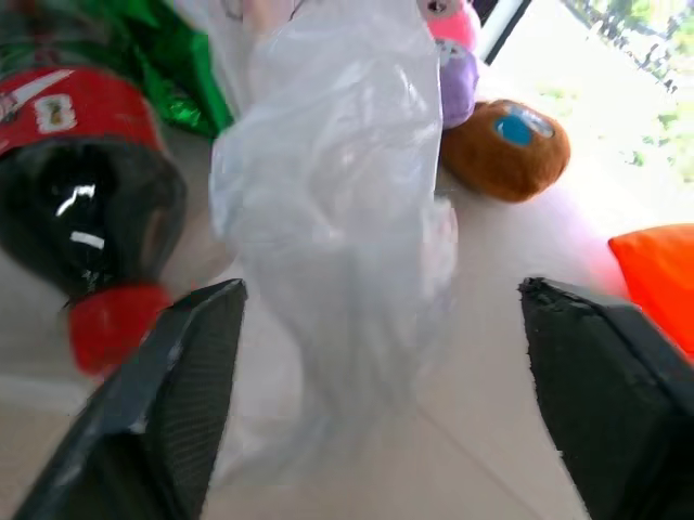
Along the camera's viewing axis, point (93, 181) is 122 mm out.
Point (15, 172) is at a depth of 116 mm.
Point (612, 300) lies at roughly 76 mm from the camera.
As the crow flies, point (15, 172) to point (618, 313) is 146 mm.
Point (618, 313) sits 71 mm from the camera.
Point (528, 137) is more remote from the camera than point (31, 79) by 173 mm.
